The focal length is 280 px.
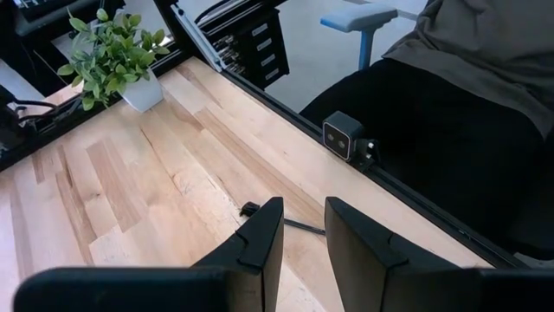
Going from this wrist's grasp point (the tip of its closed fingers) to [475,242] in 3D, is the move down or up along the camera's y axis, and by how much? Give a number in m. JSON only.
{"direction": "down", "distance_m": 0.063}

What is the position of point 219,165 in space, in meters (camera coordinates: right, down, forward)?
(-0.085, 0.010, 0.399)

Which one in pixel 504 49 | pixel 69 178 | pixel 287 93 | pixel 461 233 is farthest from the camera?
pixel 287 93

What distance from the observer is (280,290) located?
0.282 m

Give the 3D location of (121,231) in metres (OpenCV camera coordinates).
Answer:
(-0.207, 0.096, 0.365)

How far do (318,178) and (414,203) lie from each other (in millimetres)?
111

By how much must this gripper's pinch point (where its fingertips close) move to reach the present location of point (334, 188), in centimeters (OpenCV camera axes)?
(5.7, 1.7, 23.0)

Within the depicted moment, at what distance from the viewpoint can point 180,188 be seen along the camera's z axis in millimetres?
389

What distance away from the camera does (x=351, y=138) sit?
0.315 meters

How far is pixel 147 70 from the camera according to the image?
457 millimetres

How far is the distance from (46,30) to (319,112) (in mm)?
814

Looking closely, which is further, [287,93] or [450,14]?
[287,93]

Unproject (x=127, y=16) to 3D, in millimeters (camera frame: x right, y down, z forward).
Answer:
(-260, -242, 475)

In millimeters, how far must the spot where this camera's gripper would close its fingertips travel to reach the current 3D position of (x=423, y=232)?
233

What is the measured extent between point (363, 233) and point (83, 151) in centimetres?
54.9

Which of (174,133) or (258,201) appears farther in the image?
(174,133)

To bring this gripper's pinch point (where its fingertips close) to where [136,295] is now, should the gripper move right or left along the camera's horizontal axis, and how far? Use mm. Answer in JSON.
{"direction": "left", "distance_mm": 28}

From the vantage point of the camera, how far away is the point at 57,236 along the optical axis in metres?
0.383

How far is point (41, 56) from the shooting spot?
2.699 feet

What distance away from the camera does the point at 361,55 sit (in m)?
0.829

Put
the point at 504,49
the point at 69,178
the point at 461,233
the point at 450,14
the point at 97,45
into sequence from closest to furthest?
the point at 461,233 < the point at 97,45 < the point at 69,178 < the point at 504,49 < the point at 450,14

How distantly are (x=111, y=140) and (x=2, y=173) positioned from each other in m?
0.205

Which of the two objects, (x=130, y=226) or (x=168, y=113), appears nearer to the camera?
(x=130, y=226)

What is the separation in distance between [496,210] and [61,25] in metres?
1.151

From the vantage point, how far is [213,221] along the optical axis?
13.64 inches

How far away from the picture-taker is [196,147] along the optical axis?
43.1 cm

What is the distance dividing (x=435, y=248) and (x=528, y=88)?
0.465 m
